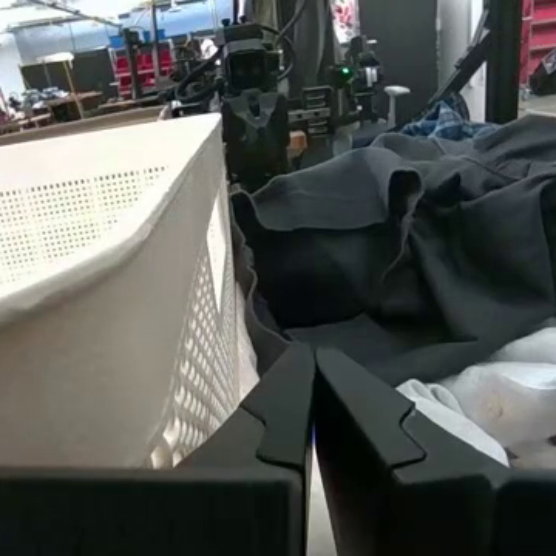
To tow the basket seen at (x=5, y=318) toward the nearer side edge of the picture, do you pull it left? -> yes
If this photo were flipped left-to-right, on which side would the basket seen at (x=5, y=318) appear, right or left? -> right
